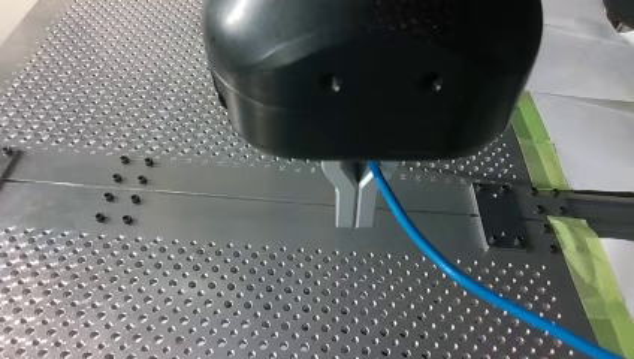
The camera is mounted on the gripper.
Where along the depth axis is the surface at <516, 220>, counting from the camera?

Around 563 millimetres.

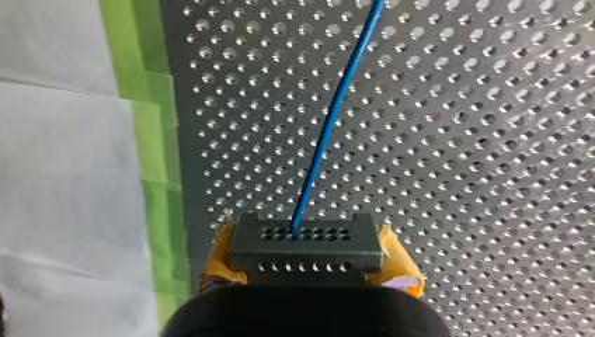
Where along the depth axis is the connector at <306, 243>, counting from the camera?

Around 125 millimetres.

